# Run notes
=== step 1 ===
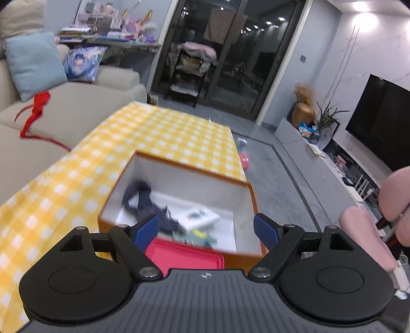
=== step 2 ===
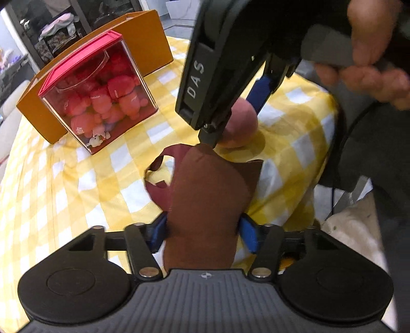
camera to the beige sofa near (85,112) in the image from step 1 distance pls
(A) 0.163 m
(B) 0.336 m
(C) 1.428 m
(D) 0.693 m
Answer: (D)
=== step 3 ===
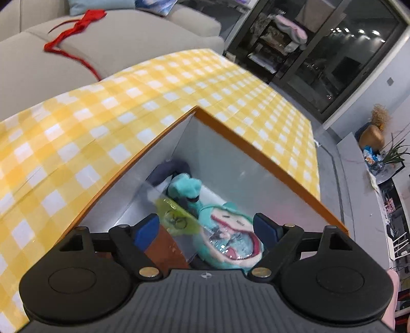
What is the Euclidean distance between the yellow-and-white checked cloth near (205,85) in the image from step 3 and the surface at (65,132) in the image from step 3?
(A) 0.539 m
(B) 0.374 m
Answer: (B)
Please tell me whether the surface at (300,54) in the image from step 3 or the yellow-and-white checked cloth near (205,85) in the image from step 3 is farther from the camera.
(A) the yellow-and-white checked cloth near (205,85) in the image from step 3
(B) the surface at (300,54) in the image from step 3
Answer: (B)
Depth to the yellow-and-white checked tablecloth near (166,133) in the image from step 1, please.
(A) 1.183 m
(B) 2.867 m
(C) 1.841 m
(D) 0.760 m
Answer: (D)
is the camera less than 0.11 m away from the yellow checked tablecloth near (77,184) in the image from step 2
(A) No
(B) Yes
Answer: (A)
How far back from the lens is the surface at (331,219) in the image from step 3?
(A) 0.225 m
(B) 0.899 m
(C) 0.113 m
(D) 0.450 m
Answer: (A)
